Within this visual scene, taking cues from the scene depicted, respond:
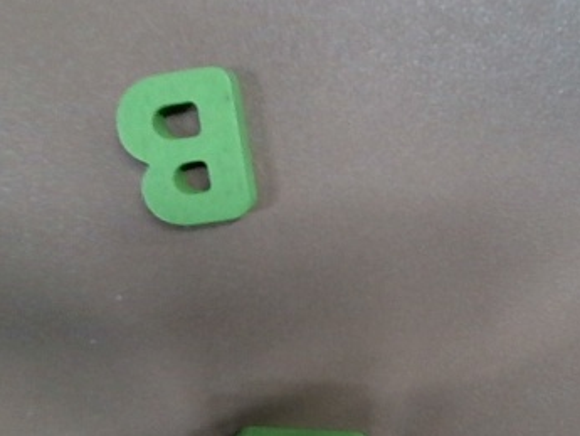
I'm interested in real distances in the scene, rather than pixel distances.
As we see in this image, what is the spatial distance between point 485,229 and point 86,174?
8.8cm

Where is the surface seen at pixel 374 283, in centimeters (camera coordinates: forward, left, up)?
(14.4, -1.9, -1.5)

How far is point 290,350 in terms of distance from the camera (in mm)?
149

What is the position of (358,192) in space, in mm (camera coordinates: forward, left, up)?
(142, -15, 5)

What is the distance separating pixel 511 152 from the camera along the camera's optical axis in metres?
0.137

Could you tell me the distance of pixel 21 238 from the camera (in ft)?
0.498

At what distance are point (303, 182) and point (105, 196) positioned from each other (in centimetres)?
4.4

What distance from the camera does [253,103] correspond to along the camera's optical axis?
0.466 ft

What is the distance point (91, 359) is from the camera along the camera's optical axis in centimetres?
15.4

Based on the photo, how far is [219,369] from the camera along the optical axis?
151 millimetres

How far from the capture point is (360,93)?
0.139m

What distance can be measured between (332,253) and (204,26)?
5.5 centimetres

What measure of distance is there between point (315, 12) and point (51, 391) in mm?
105

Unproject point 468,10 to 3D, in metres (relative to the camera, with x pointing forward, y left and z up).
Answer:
(0.135, -0.037, 0.043)

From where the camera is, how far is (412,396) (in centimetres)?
14.7

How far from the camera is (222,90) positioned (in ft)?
0.437

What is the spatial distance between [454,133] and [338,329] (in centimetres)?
5.0

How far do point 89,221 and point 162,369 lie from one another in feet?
0.123
